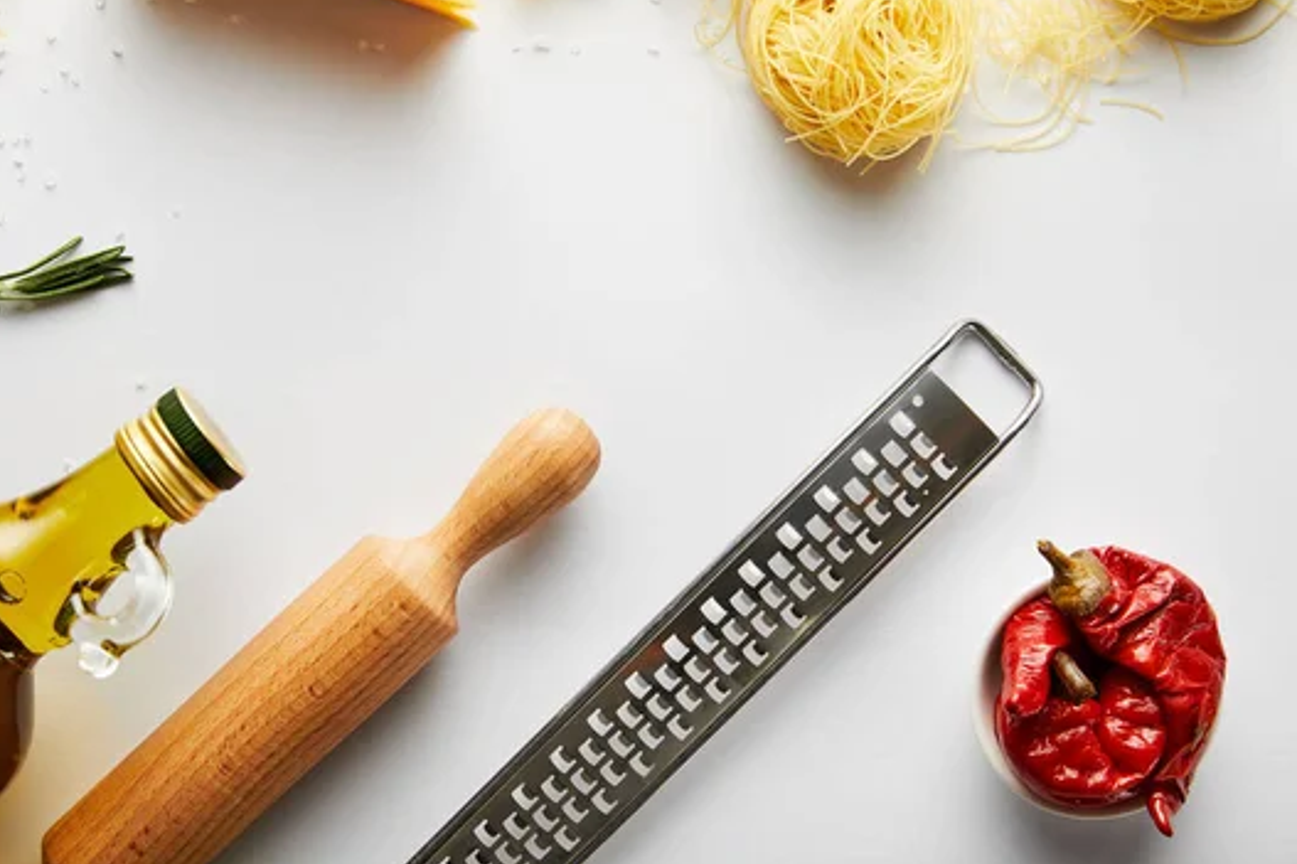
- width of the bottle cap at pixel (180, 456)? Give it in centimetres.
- ~2.9 cm
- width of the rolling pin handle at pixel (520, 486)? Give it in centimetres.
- ~2.5 cm
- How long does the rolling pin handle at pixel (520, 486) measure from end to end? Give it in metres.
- ~0.059 m
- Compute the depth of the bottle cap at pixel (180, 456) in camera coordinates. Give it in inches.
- ~25.1 in
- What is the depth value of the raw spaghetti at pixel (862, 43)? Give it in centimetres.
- ~74.4 cm
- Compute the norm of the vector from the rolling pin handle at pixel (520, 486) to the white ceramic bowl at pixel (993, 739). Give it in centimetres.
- ~16.8 cm
